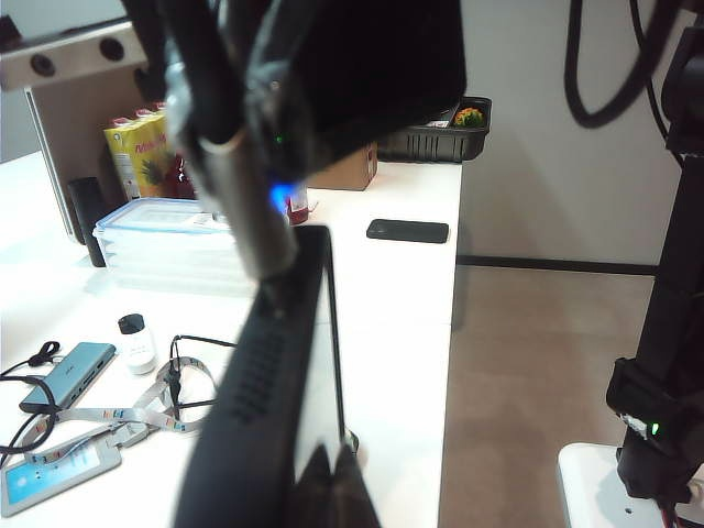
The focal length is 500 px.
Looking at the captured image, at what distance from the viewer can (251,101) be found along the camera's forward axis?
0.061 m

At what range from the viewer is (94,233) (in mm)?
812

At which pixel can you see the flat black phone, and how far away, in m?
(408,231), 1.010 m

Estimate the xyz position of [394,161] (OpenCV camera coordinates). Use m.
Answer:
(0.097, -0.305, 1.464)

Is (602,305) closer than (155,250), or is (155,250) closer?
(155,250)

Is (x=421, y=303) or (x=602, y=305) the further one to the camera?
(x=602, y=305)

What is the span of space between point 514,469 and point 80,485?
115.7cm

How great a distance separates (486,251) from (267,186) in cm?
234.7

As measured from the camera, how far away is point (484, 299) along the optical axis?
211.9 cm

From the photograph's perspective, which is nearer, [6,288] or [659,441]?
[659,441]

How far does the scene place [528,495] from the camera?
51.05 inches

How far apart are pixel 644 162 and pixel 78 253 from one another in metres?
2.001

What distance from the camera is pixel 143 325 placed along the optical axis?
717mm

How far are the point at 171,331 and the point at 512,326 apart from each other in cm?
148.6

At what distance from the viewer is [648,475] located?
448 millimetres

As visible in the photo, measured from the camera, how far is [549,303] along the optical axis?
2.076 metres

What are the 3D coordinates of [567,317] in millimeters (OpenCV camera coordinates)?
(813, 207, 1982)

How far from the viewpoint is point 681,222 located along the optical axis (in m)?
0.360
